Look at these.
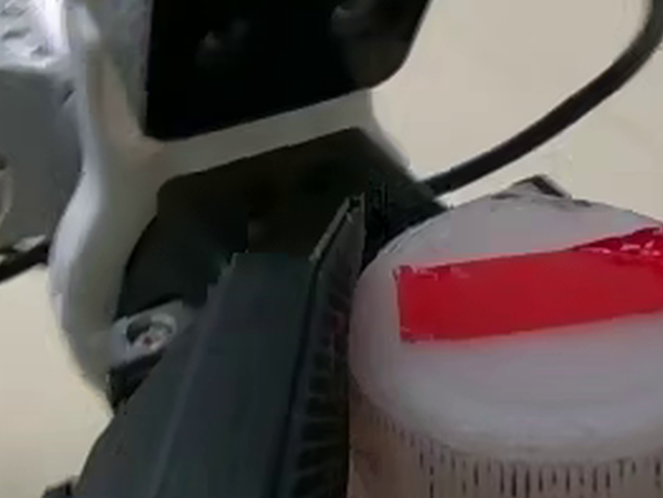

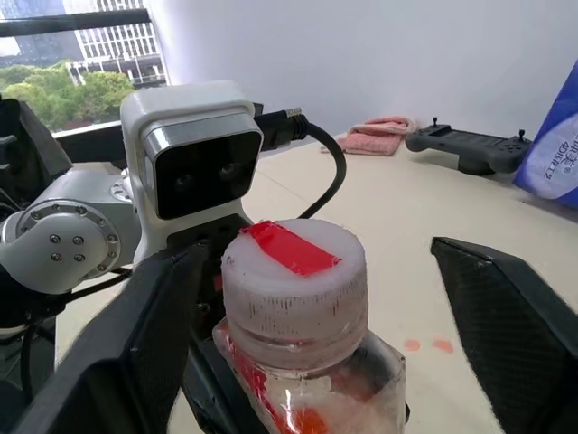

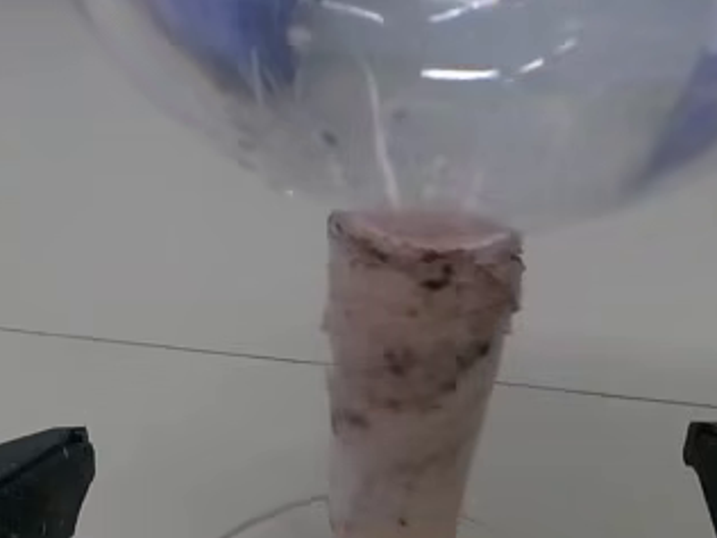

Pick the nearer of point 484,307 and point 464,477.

Point 484,307.

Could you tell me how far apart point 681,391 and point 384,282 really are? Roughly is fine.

133 millimeters.

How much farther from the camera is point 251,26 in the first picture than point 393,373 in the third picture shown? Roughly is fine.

47 millimeters.

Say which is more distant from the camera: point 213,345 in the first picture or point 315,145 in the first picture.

Point 315,145 in the first picture.

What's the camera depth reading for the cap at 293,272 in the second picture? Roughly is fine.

94 millimeters.

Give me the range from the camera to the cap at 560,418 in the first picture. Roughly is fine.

77 millimeters.

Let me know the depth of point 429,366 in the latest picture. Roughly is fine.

84 millimeters.

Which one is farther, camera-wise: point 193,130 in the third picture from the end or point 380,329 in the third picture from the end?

Point 193,130 in the third picture from the end.

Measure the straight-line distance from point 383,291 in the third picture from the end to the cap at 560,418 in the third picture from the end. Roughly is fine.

20 millimeters.

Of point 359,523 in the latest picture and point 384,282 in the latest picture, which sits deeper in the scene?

Point 359,523 in the latest picture.

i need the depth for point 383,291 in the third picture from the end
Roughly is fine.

90 millimeters.

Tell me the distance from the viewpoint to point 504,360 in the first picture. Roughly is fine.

82 millimeters.

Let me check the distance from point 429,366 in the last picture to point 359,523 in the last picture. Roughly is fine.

31 millimeters.

